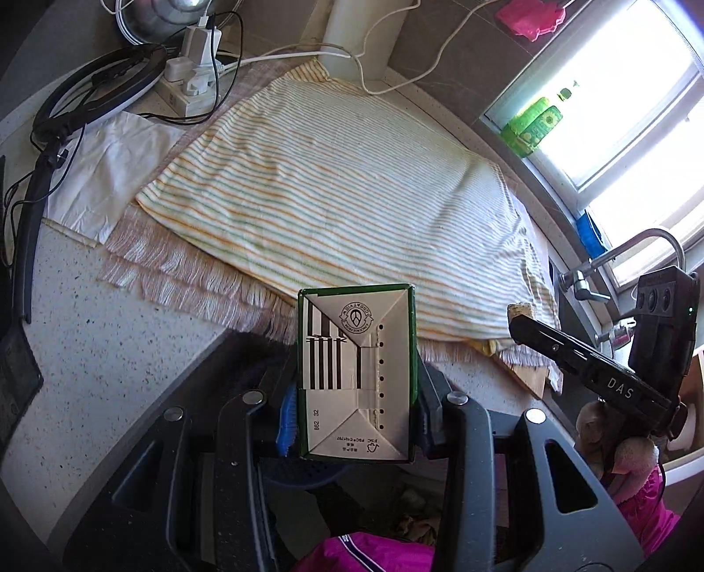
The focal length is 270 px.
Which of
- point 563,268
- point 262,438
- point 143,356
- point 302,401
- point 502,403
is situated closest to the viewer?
point 262,438

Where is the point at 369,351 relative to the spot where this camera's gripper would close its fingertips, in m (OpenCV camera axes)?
(0.006, -0.011, -0.043)

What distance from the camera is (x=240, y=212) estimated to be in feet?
0.759

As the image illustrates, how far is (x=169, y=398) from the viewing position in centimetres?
15.6

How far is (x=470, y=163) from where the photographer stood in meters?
0.525

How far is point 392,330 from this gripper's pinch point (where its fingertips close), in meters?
0.047

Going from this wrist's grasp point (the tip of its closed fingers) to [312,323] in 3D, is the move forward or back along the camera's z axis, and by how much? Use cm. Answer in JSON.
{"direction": "back", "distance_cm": 3.8}

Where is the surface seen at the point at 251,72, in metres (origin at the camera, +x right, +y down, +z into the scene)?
(-0.178, -0.367, 0.352)

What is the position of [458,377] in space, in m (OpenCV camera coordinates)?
(0.119, 0.108, 0.276)

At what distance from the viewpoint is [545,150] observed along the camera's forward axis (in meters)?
0.582

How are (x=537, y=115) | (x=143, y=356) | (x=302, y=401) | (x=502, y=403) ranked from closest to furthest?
(x=302, y=401), (x=143, y=356), (x=502, y=403), (x=537, y=115)

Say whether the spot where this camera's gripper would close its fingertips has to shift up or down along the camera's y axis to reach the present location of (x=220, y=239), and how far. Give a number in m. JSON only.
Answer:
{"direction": "up", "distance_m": 0.070}

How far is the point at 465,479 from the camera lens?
4.5 cm

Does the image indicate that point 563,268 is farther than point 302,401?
Yes

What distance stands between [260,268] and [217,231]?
5.1 centimetres

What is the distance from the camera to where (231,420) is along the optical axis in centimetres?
6.5

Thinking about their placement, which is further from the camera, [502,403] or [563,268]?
[563,268]

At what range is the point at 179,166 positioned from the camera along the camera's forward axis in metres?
0.223

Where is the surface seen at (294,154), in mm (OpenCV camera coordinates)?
(-69, -150, 295)

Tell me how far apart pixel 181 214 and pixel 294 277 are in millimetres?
119

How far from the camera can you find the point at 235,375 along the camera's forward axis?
0.637 ft

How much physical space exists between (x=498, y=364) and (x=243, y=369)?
0.296 meters

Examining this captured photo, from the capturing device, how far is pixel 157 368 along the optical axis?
16.0cm

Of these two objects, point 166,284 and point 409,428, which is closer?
point 409,428

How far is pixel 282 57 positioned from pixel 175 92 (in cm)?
17.0

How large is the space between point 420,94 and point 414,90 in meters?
0.021

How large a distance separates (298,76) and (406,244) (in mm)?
389
